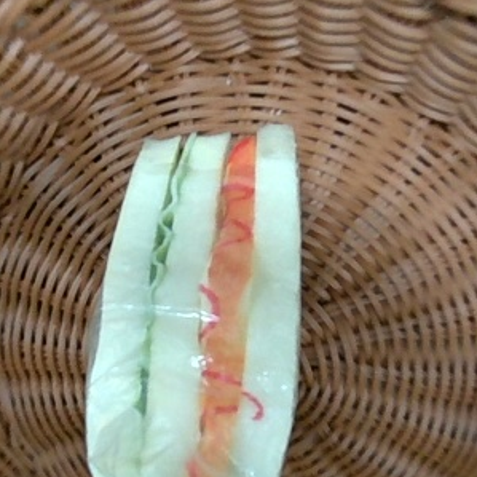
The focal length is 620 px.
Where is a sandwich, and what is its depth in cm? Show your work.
Location: (193, 401)
Edges: (87, 400), (294, 409)
Apparent span = √((294 − 87)² + (409 − 400)²) = 207 px
Actual span ≈ 4.9 cm
Distance = focal length × actual span ÷ apparent span = 620 × 4.9 ÷ 207 = 14.7 cm
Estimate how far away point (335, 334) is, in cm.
23.5
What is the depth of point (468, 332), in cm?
22.7
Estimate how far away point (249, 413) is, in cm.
14.4
